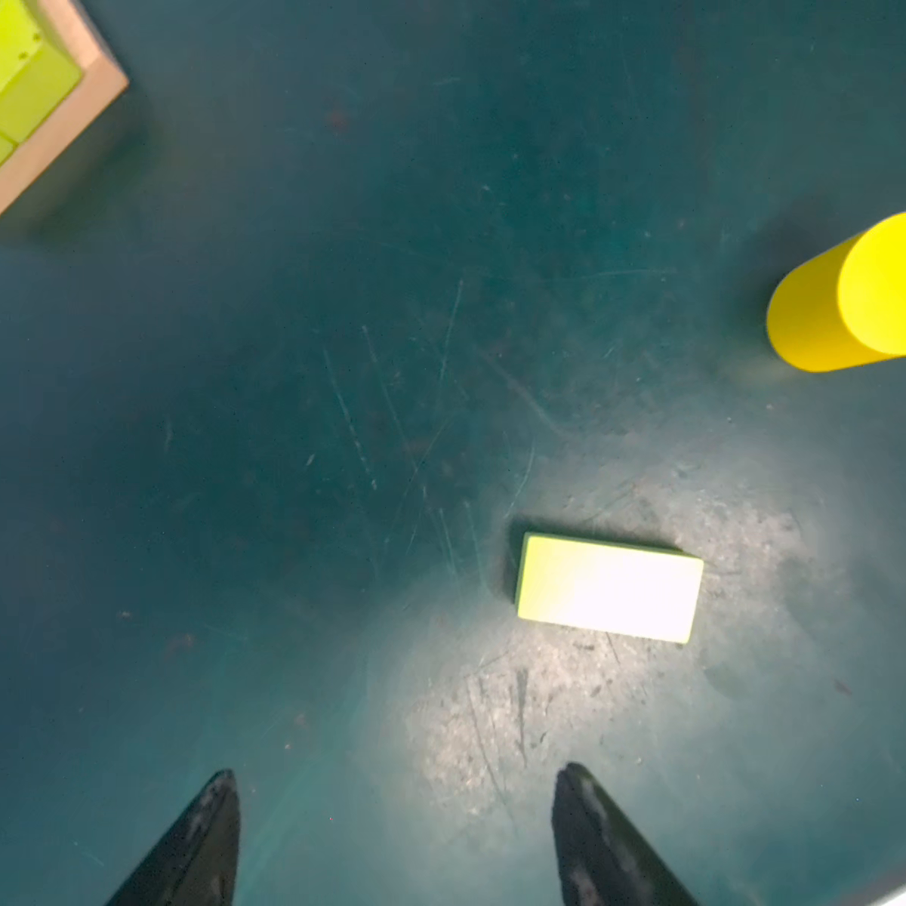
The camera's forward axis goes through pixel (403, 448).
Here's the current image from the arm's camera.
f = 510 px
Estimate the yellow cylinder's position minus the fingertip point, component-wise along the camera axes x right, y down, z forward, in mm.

114, -92, 24

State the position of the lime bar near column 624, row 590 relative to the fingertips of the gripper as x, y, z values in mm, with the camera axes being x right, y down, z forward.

68, -22, 56

